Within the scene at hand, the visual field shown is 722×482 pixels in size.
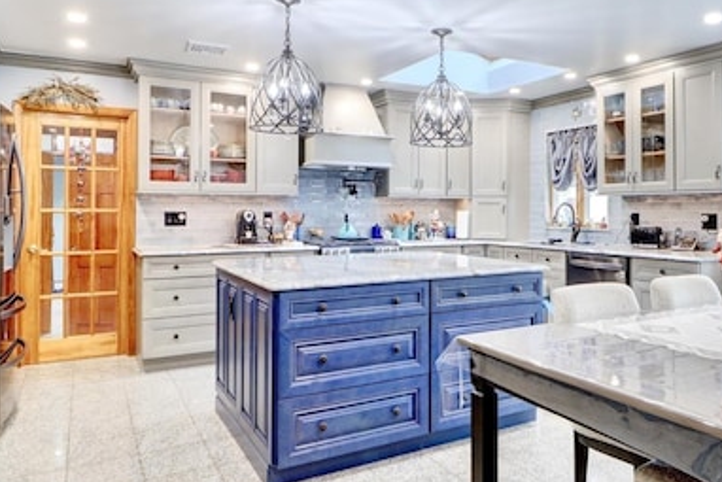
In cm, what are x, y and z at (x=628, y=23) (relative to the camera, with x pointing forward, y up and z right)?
(372, 145, 178)

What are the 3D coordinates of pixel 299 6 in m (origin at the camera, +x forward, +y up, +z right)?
(3.59, 1.43, -0.36)

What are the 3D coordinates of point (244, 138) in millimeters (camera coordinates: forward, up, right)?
(5447, 933, -1033)

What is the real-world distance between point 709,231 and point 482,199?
2407mm

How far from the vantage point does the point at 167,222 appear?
542 centimetres

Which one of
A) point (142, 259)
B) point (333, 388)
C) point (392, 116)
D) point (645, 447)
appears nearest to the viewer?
point (645, 447)

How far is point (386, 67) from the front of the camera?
506 centimetres

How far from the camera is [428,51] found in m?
4.53

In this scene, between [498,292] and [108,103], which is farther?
[108,103]

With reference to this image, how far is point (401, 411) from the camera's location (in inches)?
118

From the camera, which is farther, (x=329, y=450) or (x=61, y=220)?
(x=61, y=220)

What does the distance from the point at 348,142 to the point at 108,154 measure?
2095 mm

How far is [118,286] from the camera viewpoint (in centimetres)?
541

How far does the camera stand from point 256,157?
17.9ft

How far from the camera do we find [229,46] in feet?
14.7

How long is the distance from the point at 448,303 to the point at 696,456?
6.12 feet

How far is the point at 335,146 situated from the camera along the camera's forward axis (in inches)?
219

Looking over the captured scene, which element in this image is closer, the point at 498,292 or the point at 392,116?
the point at 498,292

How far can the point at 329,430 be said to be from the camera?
2839mm

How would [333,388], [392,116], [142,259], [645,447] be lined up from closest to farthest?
[645,447] < [333,388] < [142,259] < [392,116]

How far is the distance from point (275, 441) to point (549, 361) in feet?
4.81

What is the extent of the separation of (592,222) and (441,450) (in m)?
3.56

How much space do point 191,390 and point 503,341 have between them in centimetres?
288
